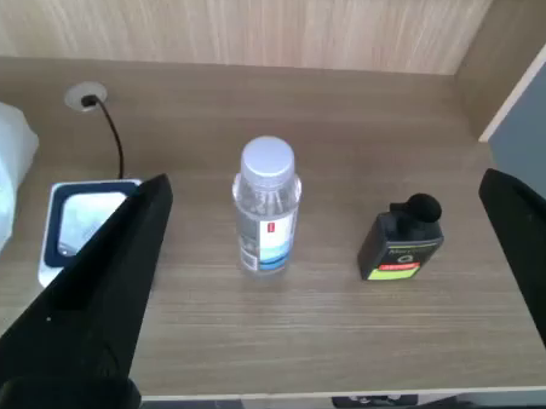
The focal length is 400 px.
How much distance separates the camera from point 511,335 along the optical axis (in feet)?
1.450

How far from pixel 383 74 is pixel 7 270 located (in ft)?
1.920

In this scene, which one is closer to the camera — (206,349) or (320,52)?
(206,349)

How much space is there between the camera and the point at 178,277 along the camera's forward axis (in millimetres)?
454

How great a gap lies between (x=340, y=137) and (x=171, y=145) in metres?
0.242

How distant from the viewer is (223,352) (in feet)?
1.361

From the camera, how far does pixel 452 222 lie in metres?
0.516

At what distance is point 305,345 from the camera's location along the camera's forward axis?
1.392 feet

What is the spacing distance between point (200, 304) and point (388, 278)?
218 mm

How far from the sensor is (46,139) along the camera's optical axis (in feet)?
1.797

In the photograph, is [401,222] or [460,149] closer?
[401,222]

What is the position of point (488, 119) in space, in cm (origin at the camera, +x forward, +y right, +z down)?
(54.0, 30.5, -12.1)

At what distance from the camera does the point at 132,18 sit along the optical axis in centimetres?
55.6

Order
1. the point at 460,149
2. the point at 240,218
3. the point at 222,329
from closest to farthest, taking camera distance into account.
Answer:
the point at 240,218 < the point at 222,329 < the point at 460,149

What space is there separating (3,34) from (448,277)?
2.285 ft

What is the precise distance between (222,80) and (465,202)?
15.72 inches

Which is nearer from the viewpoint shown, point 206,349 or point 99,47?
point 206,349

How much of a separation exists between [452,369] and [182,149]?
1.413ft

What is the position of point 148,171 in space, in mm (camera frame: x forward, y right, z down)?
(527, -163, -44)

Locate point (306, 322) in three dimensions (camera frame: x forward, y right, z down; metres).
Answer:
(0.438, 0.038, 0.132)

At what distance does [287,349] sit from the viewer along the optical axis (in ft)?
1.382

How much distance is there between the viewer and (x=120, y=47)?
1.954ft

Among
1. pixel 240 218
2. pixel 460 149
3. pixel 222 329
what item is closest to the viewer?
pixel 240 218
